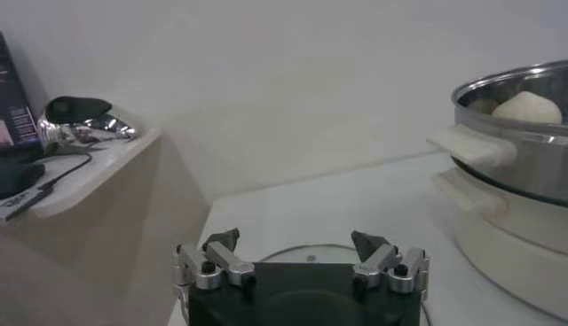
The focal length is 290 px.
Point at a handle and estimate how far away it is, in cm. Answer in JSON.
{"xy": [480, 150], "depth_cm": 28.1}
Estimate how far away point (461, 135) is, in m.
0.32
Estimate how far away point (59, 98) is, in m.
0.59
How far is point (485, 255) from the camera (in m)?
0.36
